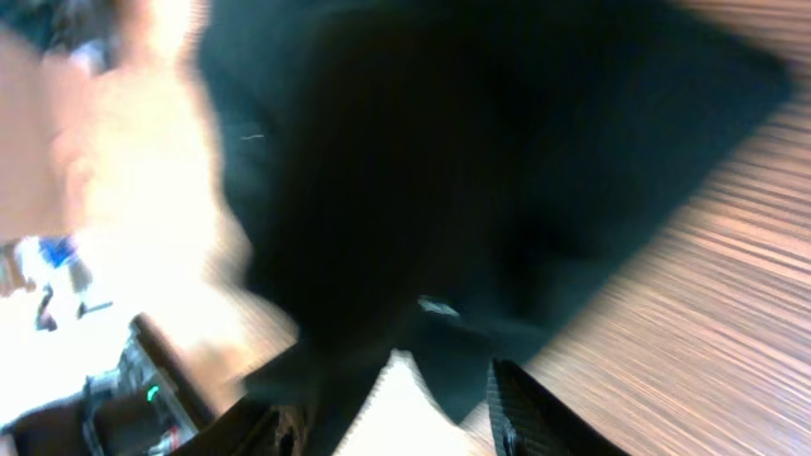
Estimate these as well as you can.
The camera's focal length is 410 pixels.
side-to-side offset of the T-shirt seen at (482, 165) from fingertips
A rough figure will do. Answer: 1 inch right
Checking: how far is the T-shirt seen at (482, 165) from my camera right now? A rough figure will do. Answer: around 6 inches
